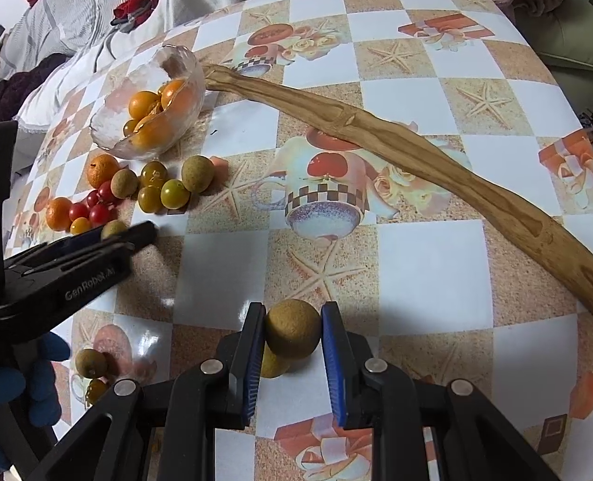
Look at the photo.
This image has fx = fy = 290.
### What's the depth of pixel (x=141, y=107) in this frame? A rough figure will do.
Around 234 millimetres.

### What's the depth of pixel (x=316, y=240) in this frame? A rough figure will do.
Around 170 millimetres.

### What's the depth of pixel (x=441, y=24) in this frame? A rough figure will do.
Around 204 millimetres.

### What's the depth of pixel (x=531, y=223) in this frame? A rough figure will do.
Around 127 millimetres.

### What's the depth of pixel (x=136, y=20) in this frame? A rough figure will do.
Around 630 millimetres.

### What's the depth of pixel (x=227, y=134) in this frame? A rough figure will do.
Around 221 millimetres.

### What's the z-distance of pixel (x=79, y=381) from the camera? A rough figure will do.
Maybe 183 millimetres.

